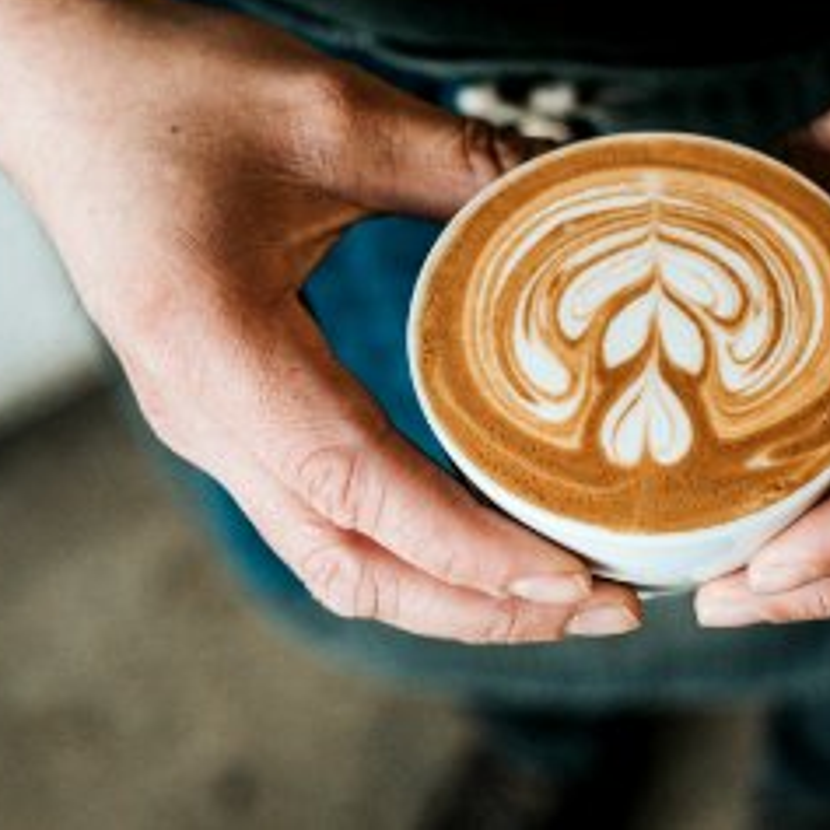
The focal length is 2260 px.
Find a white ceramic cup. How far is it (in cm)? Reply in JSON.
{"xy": [653, 548], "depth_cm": 43.2}
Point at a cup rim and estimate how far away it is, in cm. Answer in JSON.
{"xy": [579, 523], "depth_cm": 43.1}
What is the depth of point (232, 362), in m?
0.441
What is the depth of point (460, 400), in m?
0.447
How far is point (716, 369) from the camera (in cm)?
45.7
